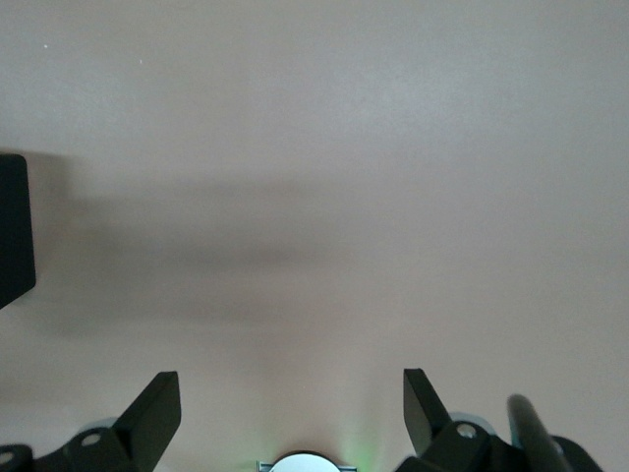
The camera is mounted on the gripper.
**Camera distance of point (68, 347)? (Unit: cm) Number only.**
67.5

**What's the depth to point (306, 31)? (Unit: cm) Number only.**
52.0

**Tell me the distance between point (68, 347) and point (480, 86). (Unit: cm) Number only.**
80.1

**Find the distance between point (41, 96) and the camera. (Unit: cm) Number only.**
56.1

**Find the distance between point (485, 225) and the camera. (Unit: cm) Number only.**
57.8

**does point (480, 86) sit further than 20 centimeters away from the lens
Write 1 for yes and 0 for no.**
1

